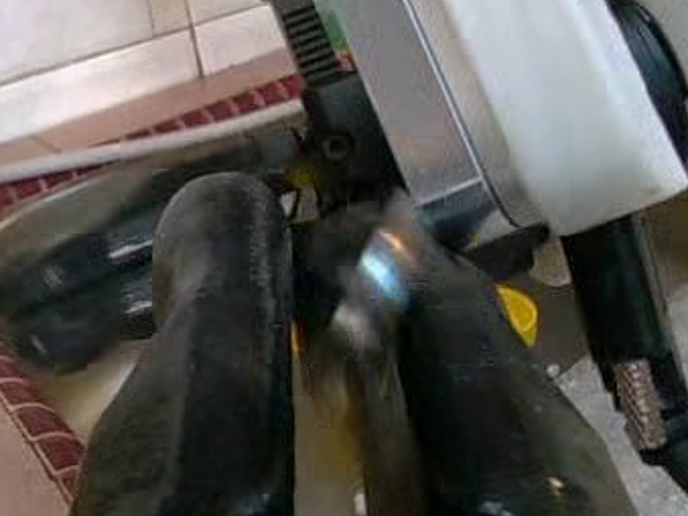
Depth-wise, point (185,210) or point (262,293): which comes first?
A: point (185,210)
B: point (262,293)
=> B
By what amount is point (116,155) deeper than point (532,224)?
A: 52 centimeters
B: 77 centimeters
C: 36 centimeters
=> C
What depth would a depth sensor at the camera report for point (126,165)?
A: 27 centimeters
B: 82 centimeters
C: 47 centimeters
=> C
